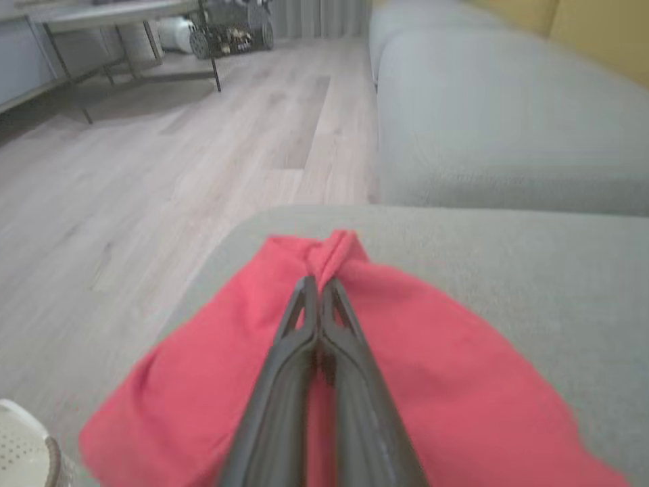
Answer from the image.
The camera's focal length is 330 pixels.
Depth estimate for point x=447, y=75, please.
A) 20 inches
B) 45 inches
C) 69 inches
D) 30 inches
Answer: D
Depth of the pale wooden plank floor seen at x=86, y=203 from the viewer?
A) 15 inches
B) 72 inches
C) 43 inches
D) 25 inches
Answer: C
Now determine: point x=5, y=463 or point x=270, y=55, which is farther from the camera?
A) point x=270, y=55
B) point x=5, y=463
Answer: A
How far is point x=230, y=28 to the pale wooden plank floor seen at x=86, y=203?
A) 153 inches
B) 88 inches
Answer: B
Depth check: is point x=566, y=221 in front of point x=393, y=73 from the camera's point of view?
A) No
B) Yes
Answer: B
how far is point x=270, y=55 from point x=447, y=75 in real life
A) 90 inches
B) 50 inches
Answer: A
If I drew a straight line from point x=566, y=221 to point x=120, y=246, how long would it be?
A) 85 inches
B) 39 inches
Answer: B
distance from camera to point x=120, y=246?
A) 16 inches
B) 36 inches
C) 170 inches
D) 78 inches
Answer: B
